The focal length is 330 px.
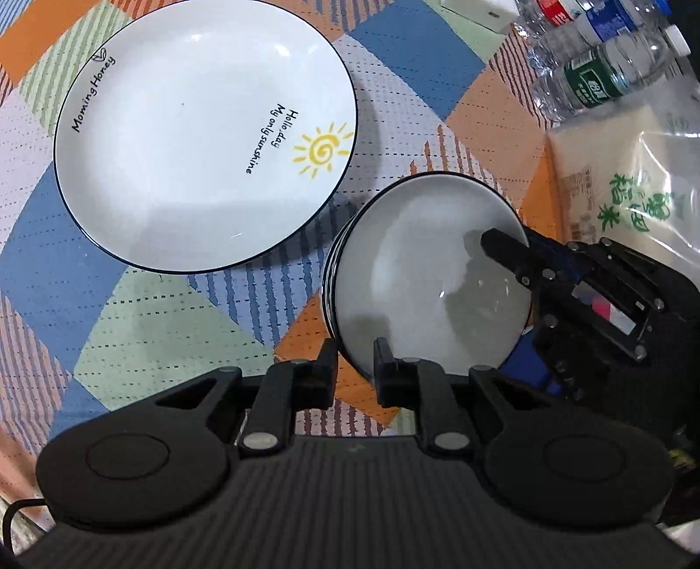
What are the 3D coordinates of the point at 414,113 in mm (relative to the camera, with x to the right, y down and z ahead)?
(55, -143, 271)

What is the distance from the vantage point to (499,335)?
0.613 feet

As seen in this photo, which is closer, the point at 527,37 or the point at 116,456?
the point at 116,456

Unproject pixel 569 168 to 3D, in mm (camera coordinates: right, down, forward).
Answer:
(239, -112, 292)

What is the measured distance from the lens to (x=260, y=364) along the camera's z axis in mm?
228

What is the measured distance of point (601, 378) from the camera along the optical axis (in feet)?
0.33

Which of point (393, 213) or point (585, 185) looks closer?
point (393, 213)

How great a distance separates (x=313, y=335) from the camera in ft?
0.79

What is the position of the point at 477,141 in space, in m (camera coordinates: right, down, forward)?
(0.124, -0.129, 0.294)

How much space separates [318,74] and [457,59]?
189 millimetres

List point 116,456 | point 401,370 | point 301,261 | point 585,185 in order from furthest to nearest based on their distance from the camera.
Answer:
point 585,185, point 301,261, point 401,370, point 116,456

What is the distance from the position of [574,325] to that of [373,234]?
0.11 m

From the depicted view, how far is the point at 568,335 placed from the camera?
0.12 m

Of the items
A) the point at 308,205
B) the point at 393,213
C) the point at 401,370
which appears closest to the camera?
the point at 401,370

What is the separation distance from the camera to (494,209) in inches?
6.53

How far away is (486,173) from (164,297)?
30.6cm

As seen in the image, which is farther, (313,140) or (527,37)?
(527,37)

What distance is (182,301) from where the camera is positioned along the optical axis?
0.686ft

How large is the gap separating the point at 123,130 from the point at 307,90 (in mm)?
134

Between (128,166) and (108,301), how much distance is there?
9.8 cm

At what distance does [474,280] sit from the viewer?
0.19m

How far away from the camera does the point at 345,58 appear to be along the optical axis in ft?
0.82

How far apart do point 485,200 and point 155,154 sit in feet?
0.68
